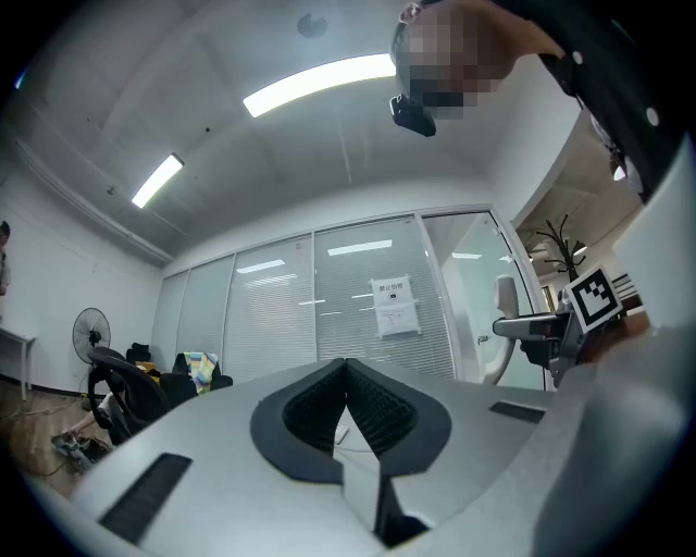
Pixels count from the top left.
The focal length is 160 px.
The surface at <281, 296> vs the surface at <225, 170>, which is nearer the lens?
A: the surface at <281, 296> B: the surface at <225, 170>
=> A: the surface at <281, 296>
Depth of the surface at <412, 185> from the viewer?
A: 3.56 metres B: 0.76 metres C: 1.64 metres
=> C: 1.64 metres
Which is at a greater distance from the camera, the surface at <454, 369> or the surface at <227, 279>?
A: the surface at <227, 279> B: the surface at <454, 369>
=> A: the surface at <227, 279>
